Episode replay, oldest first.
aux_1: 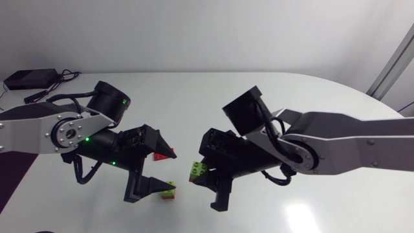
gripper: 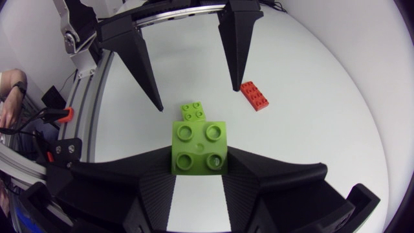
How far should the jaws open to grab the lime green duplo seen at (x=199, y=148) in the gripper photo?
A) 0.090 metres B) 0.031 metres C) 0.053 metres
B
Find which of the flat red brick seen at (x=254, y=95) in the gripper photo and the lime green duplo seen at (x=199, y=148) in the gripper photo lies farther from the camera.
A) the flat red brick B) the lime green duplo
A
